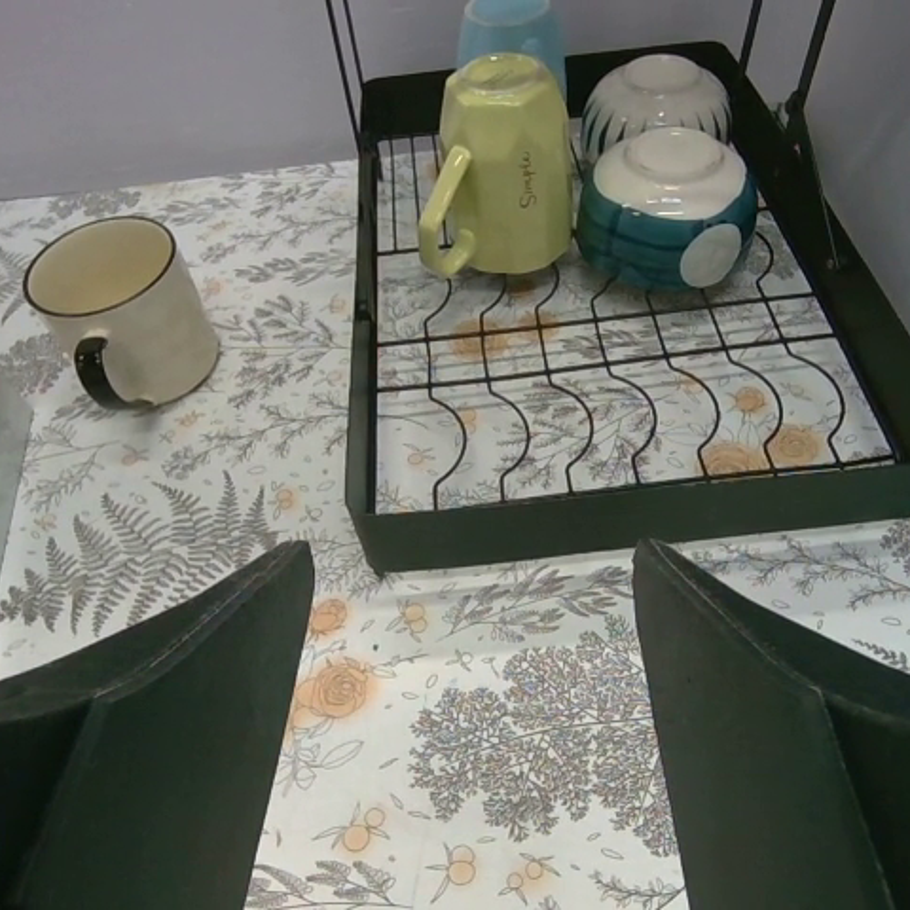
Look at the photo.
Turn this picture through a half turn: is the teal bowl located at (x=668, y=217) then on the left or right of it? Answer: left
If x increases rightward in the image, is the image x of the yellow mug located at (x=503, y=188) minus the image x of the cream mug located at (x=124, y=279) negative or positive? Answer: positive
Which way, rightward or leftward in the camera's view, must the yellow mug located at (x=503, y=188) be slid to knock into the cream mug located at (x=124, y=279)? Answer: leftward
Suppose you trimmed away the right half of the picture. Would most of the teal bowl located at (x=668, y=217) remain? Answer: no
